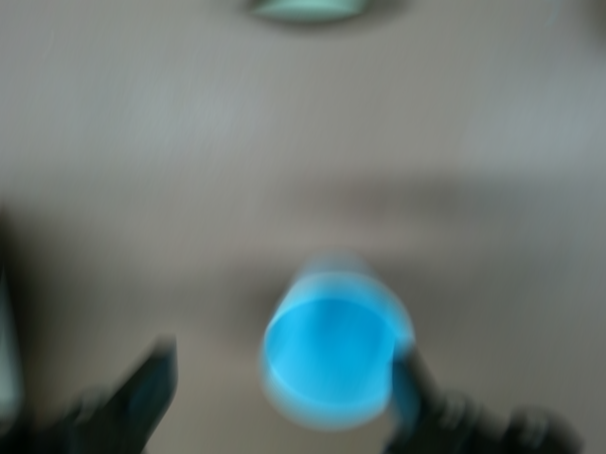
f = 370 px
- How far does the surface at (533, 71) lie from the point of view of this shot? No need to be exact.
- 24 centimetres
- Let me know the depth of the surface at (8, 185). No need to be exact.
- 26 centimetres
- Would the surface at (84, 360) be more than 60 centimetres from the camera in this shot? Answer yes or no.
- no
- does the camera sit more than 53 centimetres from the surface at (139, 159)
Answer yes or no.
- no
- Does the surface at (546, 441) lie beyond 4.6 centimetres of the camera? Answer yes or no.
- yes
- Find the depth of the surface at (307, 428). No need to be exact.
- 29 centimetres
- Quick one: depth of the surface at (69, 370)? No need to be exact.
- 29 centimetres
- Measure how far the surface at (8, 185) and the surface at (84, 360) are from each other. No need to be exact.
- 14 centimetres
